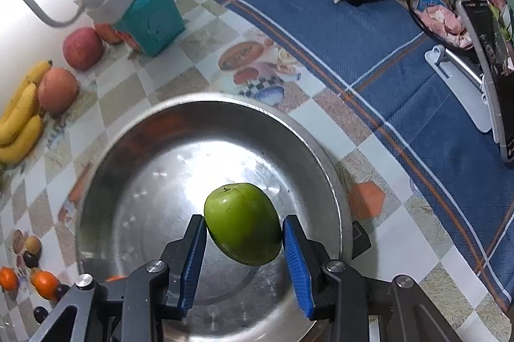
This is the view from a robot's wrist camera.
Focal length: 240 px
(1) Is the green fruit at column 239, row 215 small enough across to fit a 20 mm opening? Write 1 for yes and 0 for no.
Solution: 0
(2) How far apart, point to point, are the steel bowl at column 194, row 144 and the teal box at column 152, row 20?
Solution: ~173 mm.
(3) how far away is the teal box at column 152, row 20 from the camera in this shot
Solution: ~247 mm.
